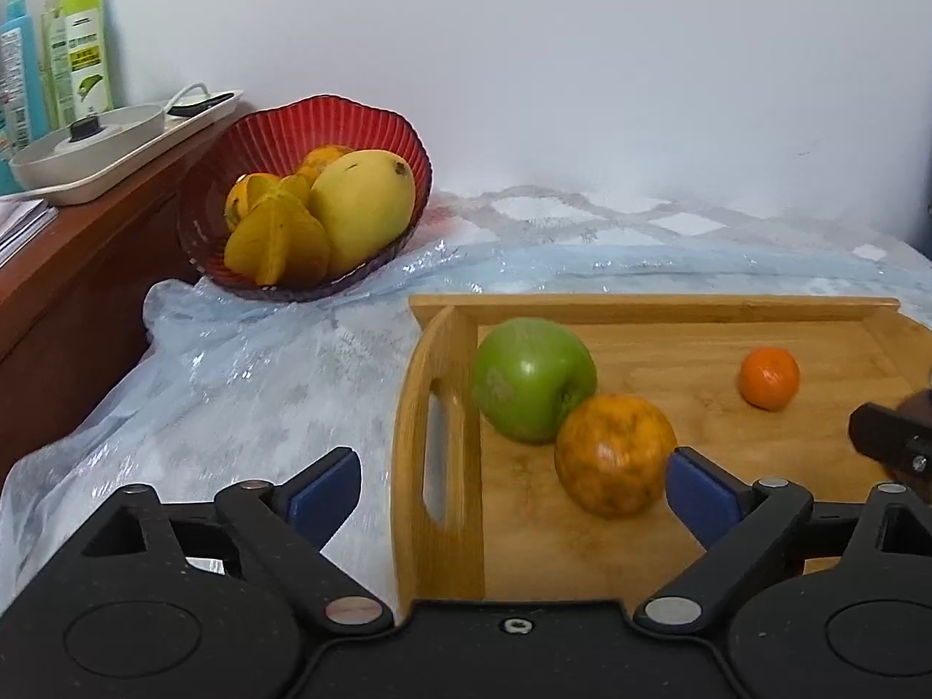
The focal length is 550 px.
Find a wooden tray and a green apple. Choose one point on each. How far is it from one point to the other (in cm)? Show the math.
Wooden tray: pixel (509, 535), depth: about 22.4 cm
Green apple: pixel (533, 370), depth: about 24.0 cm
Gap in the image plane: about 7.2 cm
Depth gap = 24.0 - 22.4 = 1.6 cm
Straight-line distance = sqrt(gap in the image plane^2 + depth gap^2) = sqrt(7.2^2 + 1.6^2) = 7.4 cm
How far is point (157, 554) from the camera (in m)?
0.06
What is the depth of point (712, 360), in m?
0.33
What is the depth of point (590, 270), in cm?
42.2
